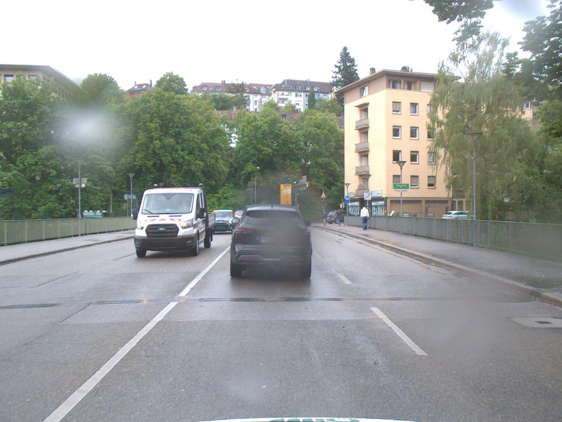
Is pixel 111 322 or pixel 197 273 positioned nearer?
pixel 111 322

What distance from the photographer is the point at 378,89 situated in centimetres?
7043

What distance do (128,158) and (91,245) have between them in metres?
41.5

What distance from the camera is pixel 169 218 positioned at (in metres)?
18.4

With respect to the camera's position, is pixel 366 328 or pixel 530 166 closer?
pixel 366 328

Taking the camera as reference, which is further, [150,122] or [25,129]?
[150,122]

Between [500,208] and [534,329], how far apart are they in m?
55.7

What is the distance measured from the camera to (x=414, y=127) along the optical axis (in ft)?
230

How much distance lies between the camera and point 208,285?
11472 millimetres

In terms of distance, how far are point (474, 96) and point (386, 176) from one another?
15.1 m

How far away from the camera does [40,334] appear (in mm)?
7214

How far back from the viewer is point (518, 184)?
53312mm

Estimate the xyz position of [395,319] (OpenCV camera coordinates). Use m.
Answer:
(1.66, 1.49, 8.23)

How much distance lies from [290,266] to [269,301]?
2176 mm

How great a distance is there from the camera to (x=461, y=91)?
190ft

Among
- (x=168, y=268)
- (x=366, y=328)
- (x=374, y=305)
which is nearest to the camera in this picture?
(x=366, y=328)

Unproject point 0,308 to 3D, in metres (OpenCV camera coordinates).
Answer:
(-4.54, 1.51, 9.22)

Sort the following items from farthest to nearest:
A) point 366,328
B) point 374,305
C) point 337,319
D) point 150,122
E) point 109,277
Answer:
1. point 150,122
2. point 109,277
3. point 374,305
4. point 337,319
5. point 366,328

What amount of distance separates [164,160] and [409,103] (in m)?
30.4

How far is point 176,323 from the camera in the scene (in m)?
7.82

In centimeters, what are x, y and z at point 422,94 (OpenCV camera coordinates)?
(1757, -1379, 7036)

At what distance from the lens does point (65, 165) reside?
53.2m

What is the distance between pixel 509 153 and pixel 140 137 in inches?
1577
